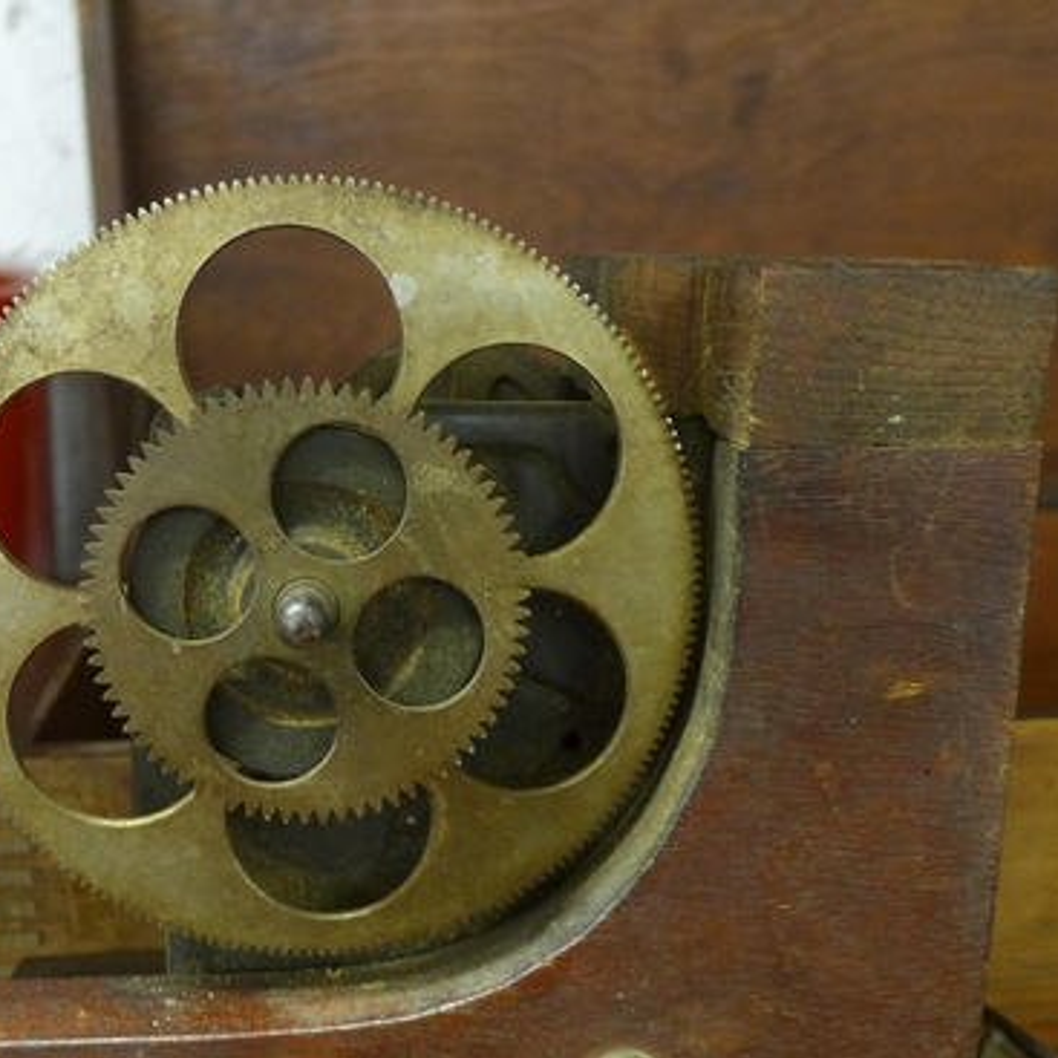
1. how far apart the large brass gear located at x=563, y=580 and the gear assembly located at x=332, y=592
No need to be exact.
0.03 meters
2. Grasp planning: width of the large brass gear located at x=563, y=580? No need to be exact.
0.11 meters
